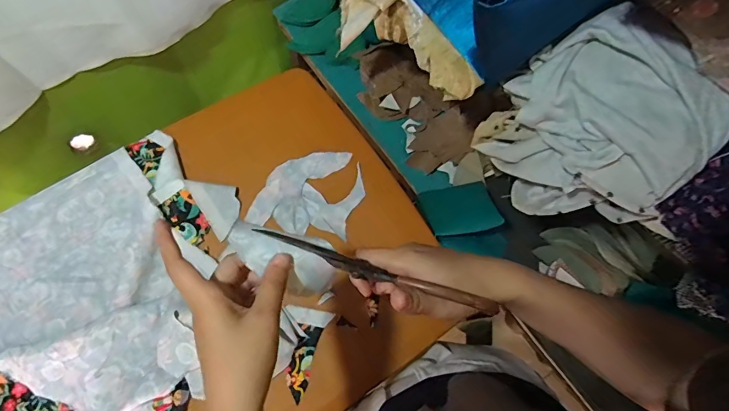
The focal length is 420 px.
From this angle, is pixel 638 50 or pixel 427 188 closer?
pixel 638 50

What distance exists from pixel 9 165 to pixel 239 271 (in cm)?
84.4

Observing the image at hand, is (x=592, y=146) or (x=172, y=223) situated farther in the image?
(x=172, y=223)

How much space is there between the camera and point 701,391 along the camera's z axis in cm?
34.7

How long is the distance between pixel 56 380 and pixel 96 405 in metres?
0.06

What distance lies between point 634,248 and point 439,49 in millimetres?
437

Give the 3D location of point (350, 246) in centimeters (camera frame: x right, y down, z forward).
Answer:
(-2.2, 5.7, 58.6)

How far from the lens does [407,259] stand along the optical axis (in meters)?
0.34

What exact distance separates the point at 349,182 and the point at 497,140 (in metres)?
0.21

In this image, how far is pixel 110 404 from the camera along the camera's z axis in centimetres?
48.5

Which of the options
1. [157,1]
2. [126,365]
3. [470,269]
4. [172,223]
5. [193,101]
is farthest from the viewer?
[193,101]

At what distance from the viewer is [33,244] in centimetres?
55.1

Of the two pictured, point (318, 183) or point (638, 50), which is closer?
point (638, 50)

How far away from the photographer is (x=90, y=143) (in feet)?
2.93

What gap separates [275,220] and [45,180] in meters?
0.68

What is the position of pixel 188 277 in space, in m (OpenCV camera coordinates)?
(-0.122, 0.049, 0.275)

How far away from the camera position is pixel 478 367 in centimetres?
46.8

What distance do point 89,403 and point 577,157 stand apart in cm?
62.2

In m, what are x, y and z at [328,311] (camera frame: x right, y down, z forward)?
(-0.051, 0.141, 0.556)

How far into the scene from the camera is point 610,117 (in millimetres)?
412

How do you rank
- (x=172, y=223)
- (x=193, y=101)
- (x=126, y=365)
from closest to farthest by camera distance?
(x=126, y=365), (x=172, y=223), (x=193, y=101)

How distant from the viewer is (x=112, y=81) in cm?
81.5

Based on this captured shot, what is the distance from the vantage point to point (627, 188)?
16.74 inches
